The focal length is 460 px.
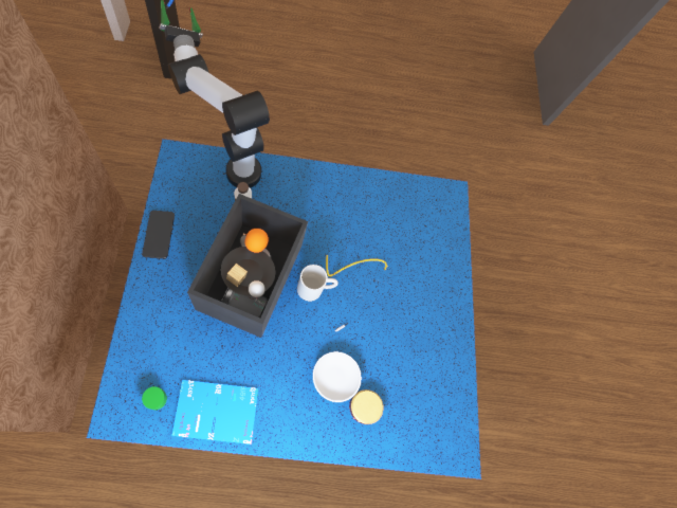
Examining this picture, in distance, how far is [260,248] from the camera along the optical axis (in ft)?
3.968

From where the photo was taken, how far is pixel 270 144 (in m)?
2.186

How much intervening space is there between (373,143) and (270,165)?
968 mm

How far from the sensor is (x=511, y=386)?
1958mm

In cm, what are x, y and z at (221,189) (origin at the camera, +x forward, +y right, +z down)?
(138.6, -36.3, -19.8)

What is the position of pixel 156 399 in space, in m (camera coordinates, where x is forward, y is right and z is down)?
(1.097, -0.453, 0.360)

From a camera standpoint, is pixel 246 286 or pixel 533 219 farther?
pixel 533 219

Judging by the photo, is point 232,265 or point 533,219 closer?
point 232,265

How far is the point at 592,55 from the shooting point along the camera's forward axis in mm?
2179

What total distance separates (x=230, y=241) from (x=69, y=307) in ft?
2.148

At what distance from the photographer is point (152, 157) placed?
2.052m

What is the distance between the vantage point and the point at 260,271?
1240 millimetres

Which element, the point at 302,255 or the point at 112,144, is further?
the point at 112,144

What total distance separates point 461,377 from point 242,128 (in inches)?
35.02

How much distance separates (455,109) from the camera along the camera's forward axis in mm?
2460

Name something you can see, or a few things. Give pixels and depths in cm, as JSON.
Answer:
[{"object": "phone", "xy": [158, 234], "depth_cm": 128.9}, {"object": "cylinder", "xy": [153, 398], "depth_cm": 109.7}, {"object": "mug", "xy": [313, 280], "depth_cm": 132.7}, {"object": "plate", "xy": [252, 266], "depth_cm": 124.0}]

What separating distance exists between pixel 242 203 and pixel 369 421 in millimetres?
661

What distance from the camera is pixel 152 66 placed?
223.6 centimetres
